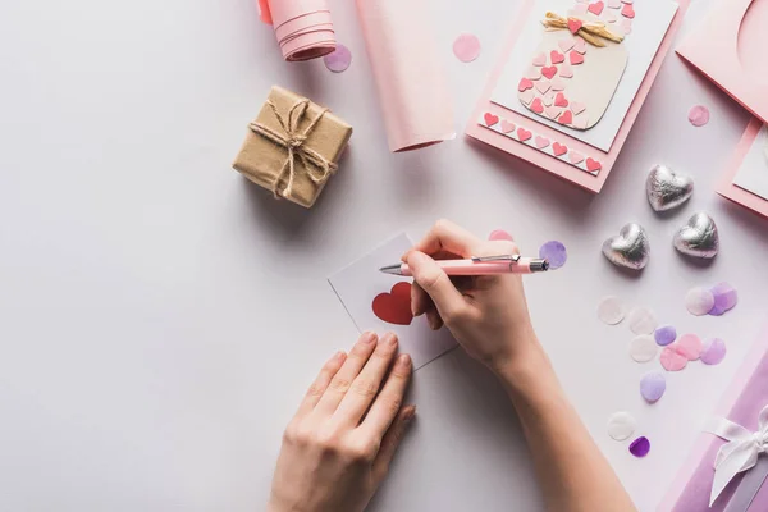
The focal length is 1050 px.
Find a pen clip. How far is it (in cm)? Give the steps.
Position in the image: (497, 259)
Edges: (471, 259), (519, 257)
Apparent size = sqrt((519 - 471)^2 + (259 - 257)^2) = 48 px
True size: about 3.6 cm
Depth = focal length * true size / apparent size = 1050 * 3.6 / 48 = 78.8 cm
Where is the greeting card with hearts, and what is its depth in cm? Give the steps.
Position in the image: (389, 304)
Edges: (356, 263), (433, 357)
Apparent size = sqrt((433 - 356)^2 + (357 - 263)^2) = 122 px
True size: about 11.0 cm
Depth = focal length * true size / apparent size = 1050 * 11.0 / 122 = 94.7 cm
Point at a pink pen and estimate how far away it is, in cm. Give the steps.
Position in the image: (480, 266)
Edges: (379, 269), (548, 264)
Apparent size = sqrt((548 - 379)^2 + (269 - 264)^2) = 169 px
True size: about 13.2 cm
Depth = focal length * true size / apparent size = 1050 * 13.2 / 169 = 82.0 cm
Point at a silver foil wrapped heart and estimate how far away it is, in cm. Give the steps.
Position in the image: (698, 237)
Edges: (684, 254), (713, 220)
Apparent size = sqrt((713 - 684)^2 + (254 - 220)^2) = 45 px
True size: about 4.0 cm
Depth = focal length * true size / apparent size = 1050 * 4.0 / 45 = 93.3 cm
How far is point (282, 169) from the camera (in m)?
0.906
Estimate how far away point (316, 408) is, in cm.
92.7
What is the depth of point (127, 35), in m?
0.938
